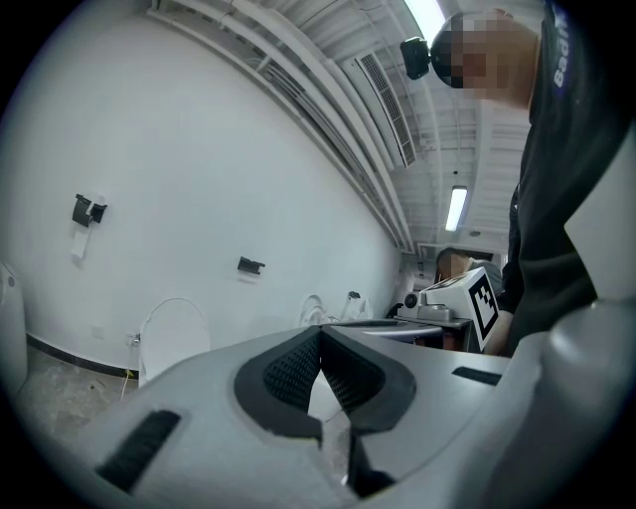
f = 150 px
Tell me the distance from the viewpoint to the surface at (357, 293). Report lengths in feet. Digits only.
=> 7.6
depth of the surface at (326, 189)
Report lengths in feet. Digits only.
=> 5.3
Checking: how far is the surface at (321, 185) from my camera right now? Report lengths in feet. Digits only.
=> 5.1
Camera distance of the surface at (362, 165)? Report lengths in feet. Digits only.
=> 5.2
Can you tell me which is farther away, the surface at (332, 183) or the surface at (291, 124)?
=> surface at (332, 183)
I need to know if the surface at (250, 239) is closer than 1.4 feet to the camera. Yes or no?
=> no
